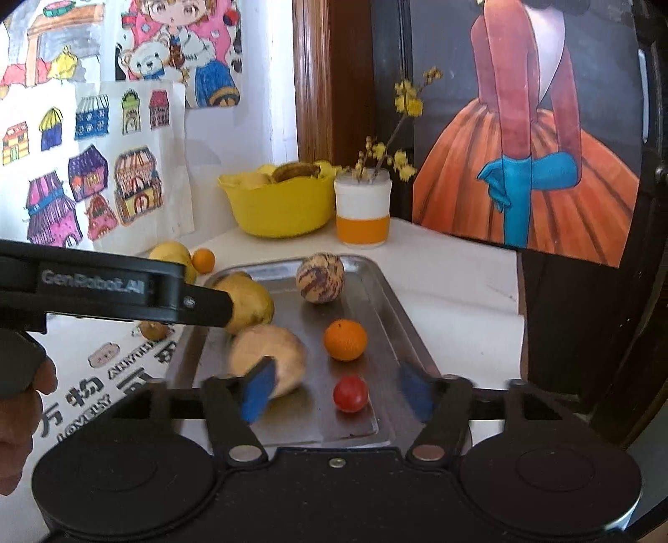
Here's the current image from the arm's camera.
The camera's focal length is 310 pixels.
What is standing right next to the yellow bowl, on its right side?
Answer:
A white and orange pot with yellow flowers
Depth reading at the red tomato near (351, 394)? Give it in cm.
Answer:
19
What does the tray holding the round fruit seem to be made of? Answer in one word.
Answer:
Metal
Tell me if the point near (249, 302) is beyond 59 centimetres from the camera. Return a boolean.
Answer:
false
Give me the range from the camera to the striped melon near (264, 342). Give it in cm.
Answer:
19
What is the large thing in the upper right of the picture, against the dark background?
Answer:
It is a painting of a figure in a full orange skirt and blue gloves.
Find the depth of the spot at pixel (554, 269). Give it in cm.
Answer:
65
